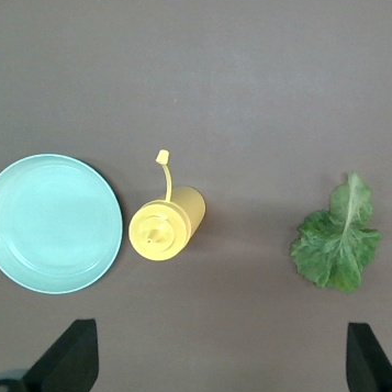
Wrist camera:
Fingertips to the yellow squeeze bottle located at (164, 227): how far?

0.29 m.

